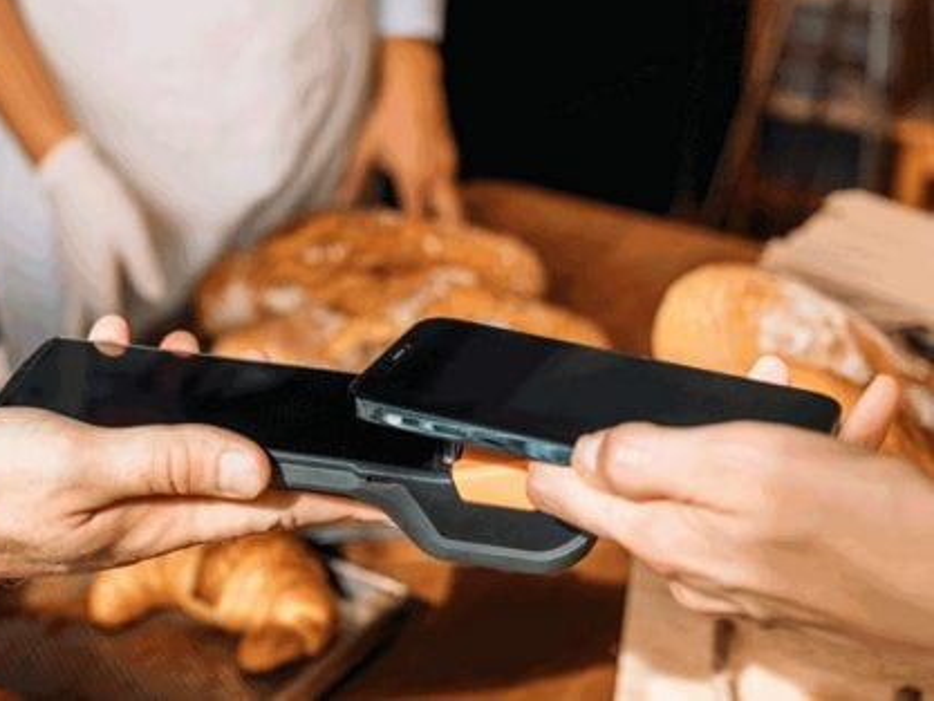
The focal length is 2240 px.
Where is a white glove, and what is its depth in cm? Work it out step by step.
Pixel: (97, 229)
Edges: (61, 142), (119, 310)
Apparent span = sqrt((119 - 61)**2 + (310 - 142)**2) = 178 px
Physical span ~ 17.0 cm
Distance = focal length * physical span / apparent span = 2240 * 17.0 / 178 = 213.9 cm
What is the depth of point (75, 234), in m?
2.144
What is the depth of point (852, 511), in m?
1.446
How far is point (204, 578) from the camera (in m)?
1.683
